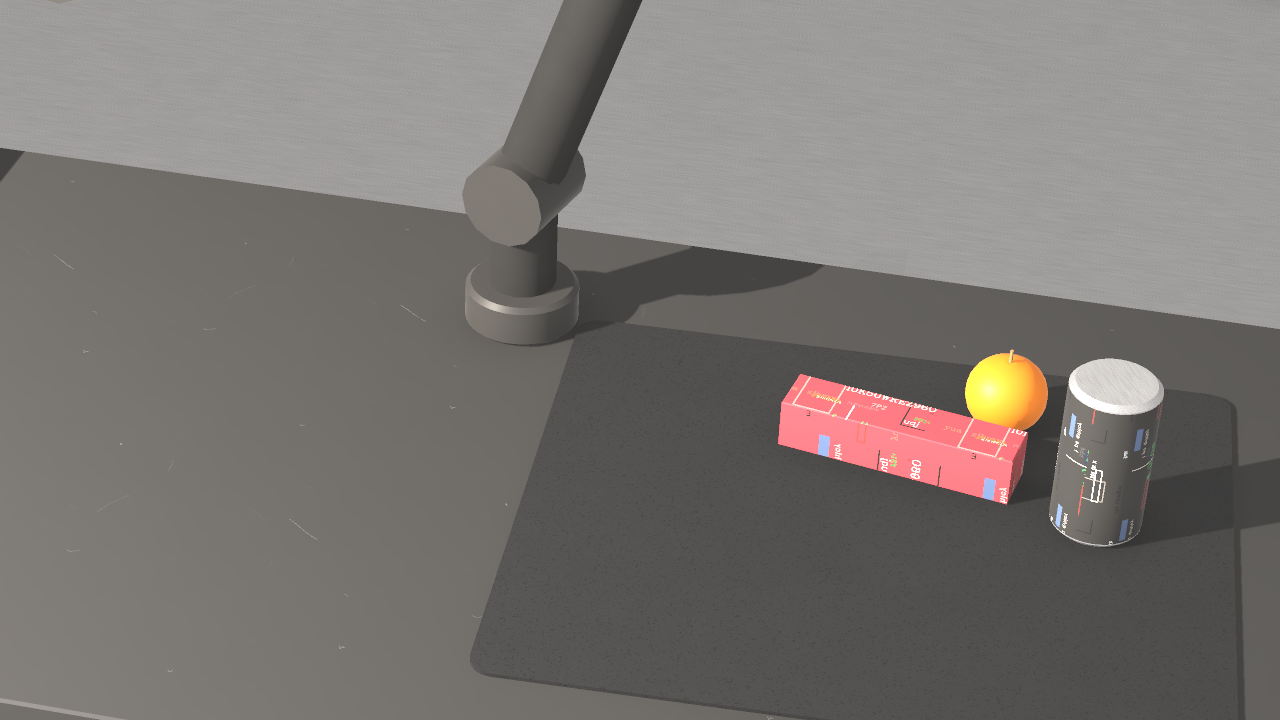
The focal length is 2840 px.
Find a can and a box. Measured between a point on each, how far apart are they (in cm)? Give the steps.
Can: at (1106, 452), depth ≈ 196.4 cm
Box: at (903, 438), depth ≈ 205.6 cm
Difference across the image ≈ 13.2 cm
Depth difference = 205.6 - 196.4 = 9.2 cm
Distance = √(difference across the image² + depth difference²) = √(13.2² + 9.2²) = 16.1 cm
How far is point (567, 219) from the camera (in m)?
3.92
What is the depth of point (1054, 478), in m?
2.02
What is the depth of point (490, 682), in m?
1.87
